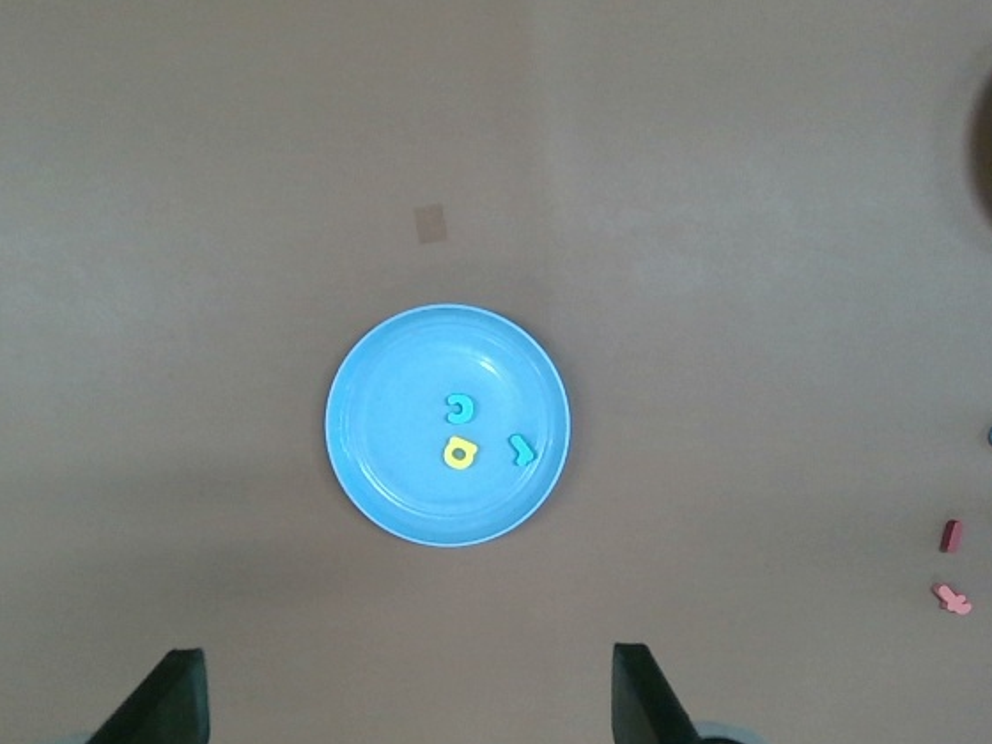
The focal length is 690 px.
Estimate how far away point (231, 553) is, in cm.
59.0
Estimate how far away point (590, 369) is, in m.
0.58
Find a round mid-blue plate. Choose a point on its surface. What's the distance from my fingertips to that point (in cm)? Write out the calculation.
Where the fingertips would meet: pixel (414, 662), depth ≈ 16.4 cm
Round mid-blue plate: pixel (445, 408), depth ≈ 57.5 cm
Forward = object depth − fingertip depth = 57.5 − 16.4 = 41.1 cm
Right of the fingertips ≈ 0.1 cm
Down from the fingertips ≈ -5.8 cm
Total distance = √(forward² + right² + down²) = √(41.1² + 0.1² + (-5.8)²) = 41.5 cm
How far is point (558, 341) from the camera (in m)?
0.57
